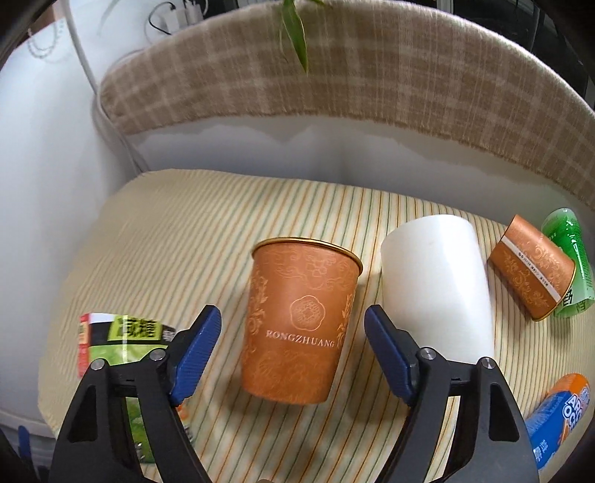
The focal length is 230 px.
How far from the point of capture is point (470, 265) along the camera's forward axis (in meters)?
0.096

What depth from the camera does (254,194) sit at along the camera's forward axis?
9.53 inches

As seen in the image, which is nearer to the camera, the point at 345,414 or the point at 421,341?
the point at 421,341

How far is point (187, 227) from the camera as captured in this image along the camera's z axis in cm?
22.9

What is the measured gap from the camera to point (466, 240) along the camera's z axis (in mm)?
104

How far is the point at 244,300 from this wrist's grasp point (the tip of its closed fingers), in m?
0.063

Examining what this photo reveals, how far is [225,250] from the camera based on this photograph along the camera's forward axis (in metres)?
0.206

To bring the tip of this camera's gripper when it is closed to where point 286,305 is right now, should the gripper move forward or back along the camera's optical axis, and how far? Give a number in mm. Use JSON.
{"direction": "back", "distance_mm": 20}

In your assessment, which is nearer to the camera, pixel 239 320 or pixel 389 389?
pixel 389 389

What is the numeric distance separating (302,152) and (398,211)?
0.135m

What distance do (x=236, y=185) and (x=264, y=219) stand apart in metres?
0.067

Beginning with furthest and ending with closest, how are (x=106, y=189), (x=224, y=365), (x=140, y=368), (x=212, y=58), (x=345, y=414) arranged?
(x=106, y=189), (x=212, y=58), (x=224, y=365), (x=345, y=414), (x=140, y=368)

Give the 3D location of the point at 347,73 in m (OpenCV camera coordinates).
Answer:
(0.050, -0.159, 0.162)

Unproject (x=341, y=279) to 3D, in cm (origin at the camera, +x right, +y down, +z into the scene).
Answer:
(2.5, 1.7, 11.6)

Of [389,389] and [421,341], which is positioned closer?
[421,341]

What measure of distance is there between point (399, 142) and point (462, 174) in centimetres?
8.7

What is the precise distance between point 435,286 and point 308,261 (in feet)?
0.220

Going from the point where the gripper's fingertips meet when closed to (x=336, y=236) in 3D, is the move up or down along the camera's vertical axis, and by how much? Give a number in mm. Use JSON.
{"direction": "up", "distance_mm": 46}

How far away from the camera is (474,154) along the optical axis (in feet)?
0.567

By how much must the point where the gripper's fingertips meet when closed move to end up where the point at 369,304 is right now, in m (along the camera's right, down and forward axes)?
(0.057, 0.007, 0.034)

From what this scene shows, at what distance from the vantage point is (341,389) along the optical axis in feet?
0.435

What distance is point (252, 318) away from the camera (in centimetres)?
11.5

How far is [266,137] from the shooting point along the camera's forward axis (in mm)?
258

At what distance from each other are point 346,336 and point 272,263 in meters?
0.082

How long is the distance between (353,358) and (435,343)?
0.236 ft

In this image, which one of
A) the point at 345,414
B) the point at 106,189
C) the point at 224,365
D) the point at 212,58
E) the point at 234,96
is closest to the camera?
the point at 345,414

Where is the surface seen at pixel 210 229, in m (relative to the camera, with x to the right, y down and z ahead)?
(-0.084, -0.018, 0.222)
